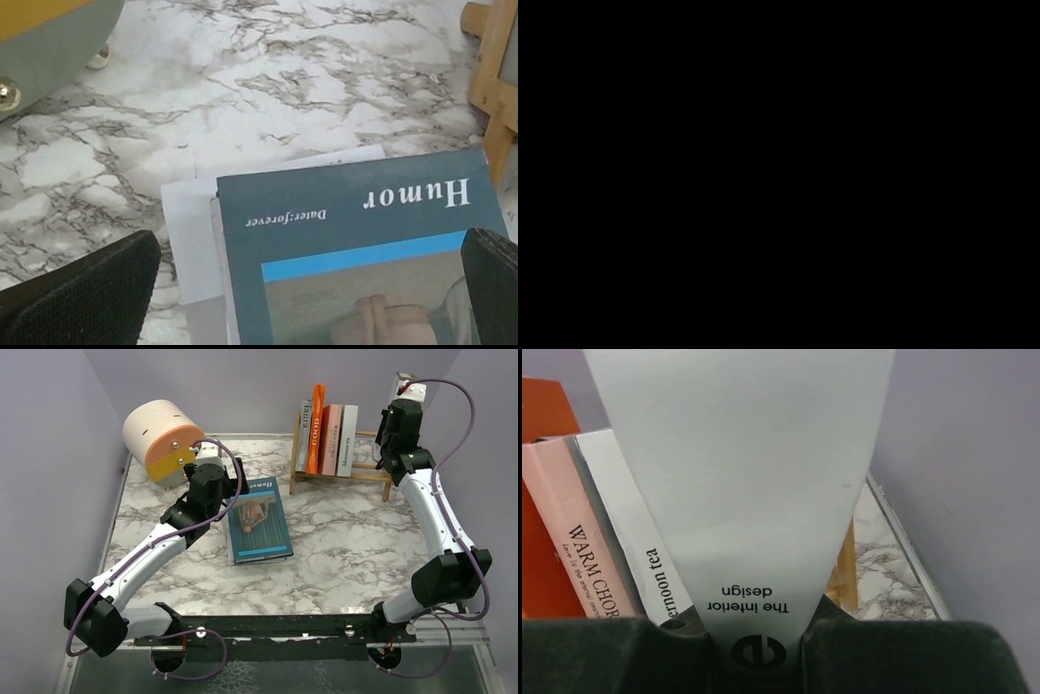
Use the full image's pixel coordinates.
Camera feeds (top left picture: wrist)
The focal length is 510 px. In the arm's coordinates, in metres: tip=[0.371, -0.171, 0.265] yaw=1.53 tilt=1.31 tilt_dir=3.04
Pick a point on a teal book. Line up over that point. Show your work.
Teal book: at (360, 229)
Spot straight below the gripper: (262, 315)
Offset right in the image ≈ 0.055 m
Offset up in the image ≈ 0.051 m
Image right, in the arm's axes = (cos(yaw), sin(yaw)) = (cos(1.53), sin(1.53)) = (0.041, 0.999)
Image up, in the arm's axes = (-sin(yaw), cos(yaw)) = (-0.999, 0.041)
Move = offset right · image right + offset up · image up = 0.055 · (0.041, 0.999) + 0.051 · (-0.999, 0.041) = (-0.049, 0.057) m
Target = tip + move = (0.371, -0.171) + (-0.049, 0.057) = (0.322, -0.114) m
Length of the move = √((-0.049)² + 0.057²) = 0.075 m
Lined up to begin with (within 0.02 m)? 0.075 ≥ 0.02, so no
